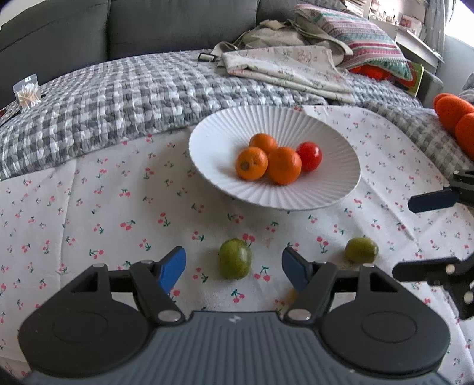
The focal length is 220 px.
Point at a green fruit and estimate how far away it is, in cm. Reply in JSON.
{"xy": [234, 251], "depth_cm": 17.4}
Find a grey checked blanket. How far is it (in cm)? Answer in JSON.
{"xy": [104, 104], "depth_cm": 29.1}
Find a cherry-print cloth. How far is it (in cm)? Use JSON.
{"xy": [117, 206], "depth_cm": 22.8}
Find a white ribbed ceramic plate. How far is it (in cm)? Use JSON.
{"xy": [218, 139], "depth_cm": 27.8}
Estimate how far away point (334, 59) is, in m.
0.495
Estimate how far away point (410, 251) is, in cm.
19.7
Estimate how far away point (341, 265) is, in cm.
19.2
